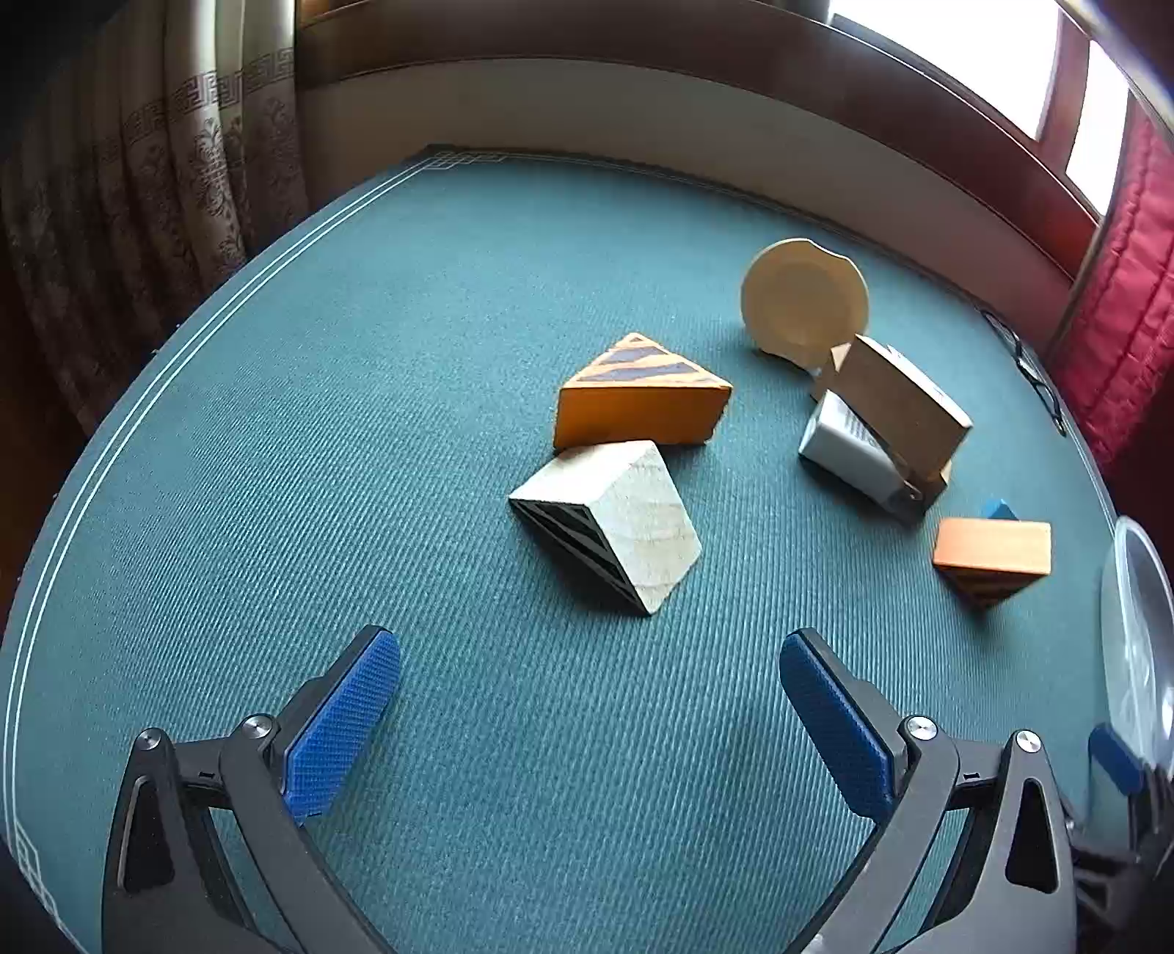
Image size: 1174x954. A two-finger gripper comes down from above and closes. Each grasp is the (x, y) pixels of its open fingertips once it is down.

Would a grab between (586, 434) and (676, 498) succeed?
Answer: No

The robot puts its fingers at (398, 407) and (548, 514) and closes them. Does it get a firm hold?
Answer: No

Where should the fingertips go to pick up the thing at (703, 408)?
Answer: [[544, 408], [724, 531]]

